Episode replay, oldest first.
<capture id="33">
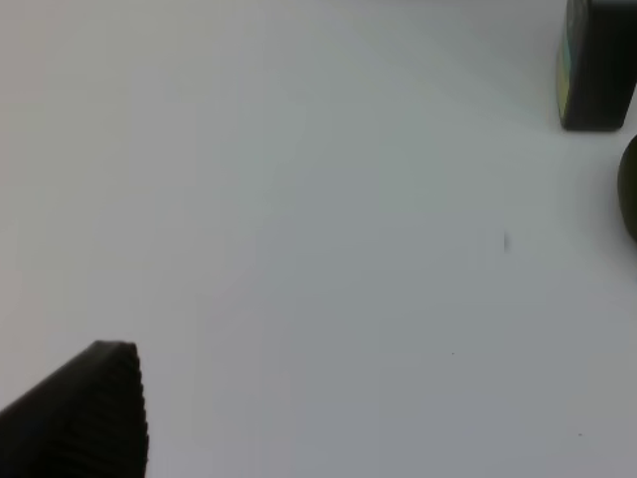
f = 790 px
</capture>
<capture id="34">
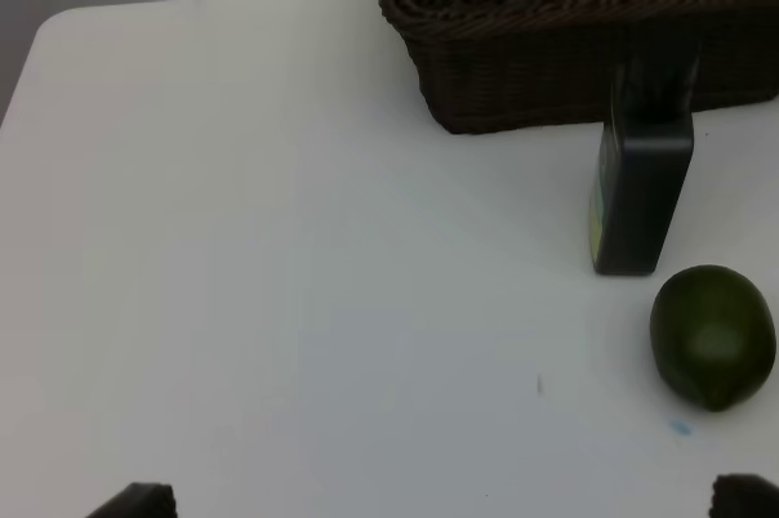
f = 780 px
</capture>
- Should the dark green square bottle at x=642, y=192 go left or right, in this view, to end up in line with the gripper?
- Left
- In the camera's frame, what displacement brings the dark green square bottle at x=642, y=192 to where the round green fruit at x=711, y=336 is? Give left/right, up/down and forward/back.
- Right 1.1 inches, then down 2.8 inches, then back 0.8 inches
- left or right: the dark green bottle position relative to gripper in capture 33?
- Right
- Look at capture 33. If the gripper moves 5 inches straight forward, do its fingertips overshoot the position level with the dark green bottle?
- Nope
